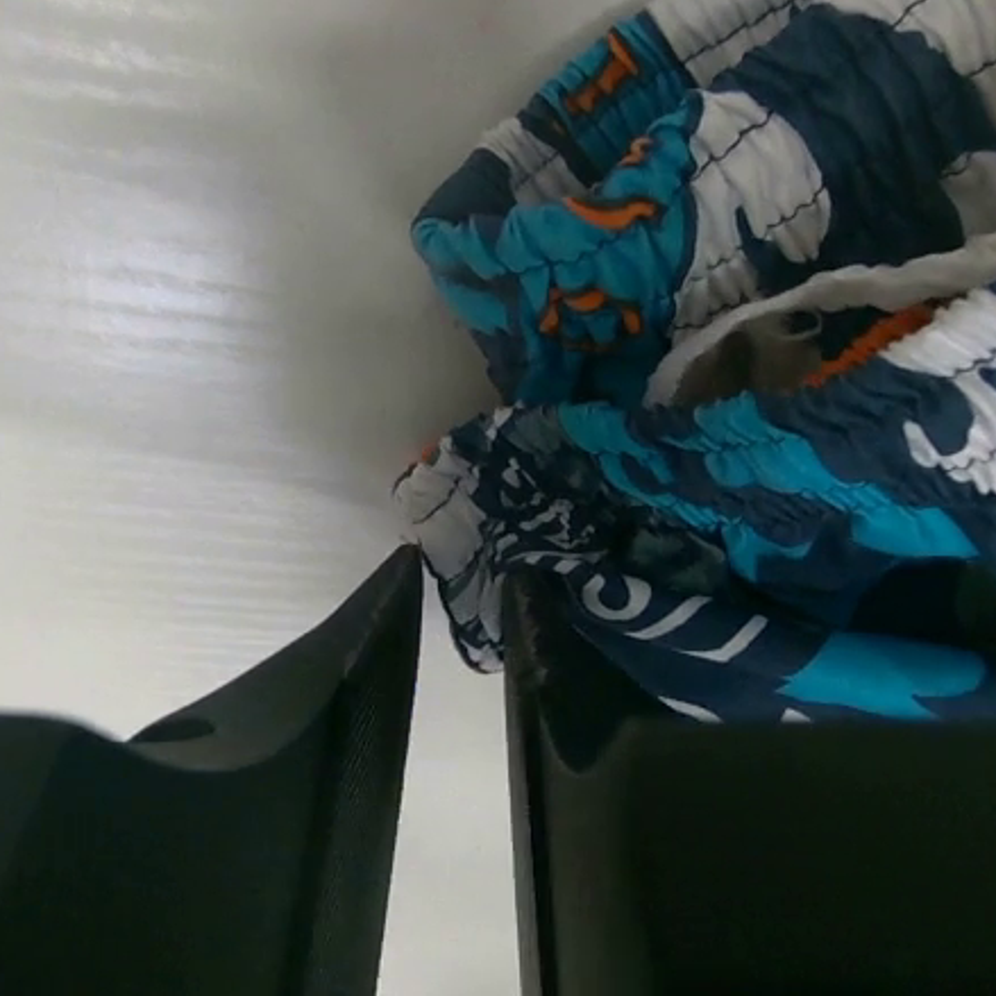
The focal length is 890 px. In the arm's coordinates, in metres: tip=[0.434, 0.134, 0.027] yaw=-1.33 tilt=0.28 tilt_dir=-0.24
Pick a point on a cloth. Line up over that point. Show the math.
Cloth: pixel (965, 525)
Spot straight below the gripper: (458, 559)
Error right in the picture ≈ 0.053 m
Error up in the picture ≈ 0.037 m
Picture right, in the arm's axes = (cos(yaw), sin(yaw)) = (cos(-1.33), sin(-1.33)) = (0.238, -0.971)
Picture up, in the arm's axes = (-sin(yaw), cos(yaw)) = (0.971, 0.238)
Move = error right · picture right + error up · picture up = 0.053 · (0.238, -0.971) + 0.037 · (0.971, 0.238) = (0.049, -0.043) m
Target = tip + move = (0.434, 0.134) + (0.049, -0.043) = (0.483, 0.091) m
Length of the move = √(0.049² + (-0.043)²) = 0.065 m
Lined up to begin with (within 0.02 m)? 0.065 ≥ 0.02, so no
